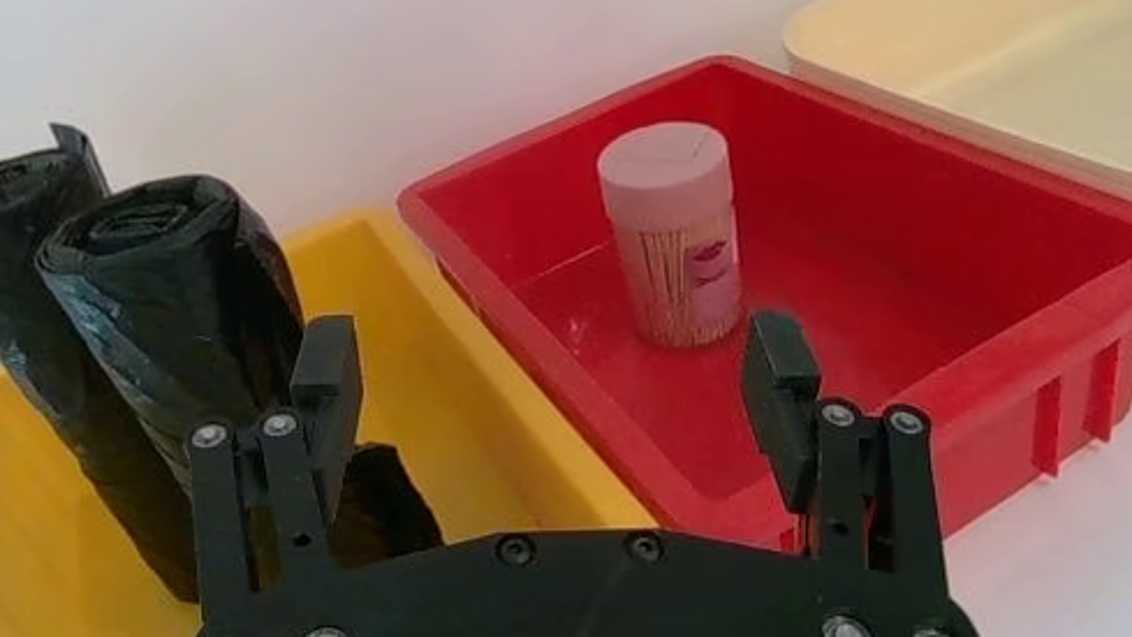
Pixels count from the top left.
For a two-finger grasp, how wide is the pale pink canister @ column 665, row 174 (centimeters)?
About 4.6 centimeters.
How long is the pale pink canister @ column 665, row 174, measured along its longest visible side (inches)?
Roughly 3.6 inches at its longest.
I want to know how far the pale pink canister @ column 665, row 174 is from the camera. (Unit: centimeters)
The depth is 34.6 centimeters.
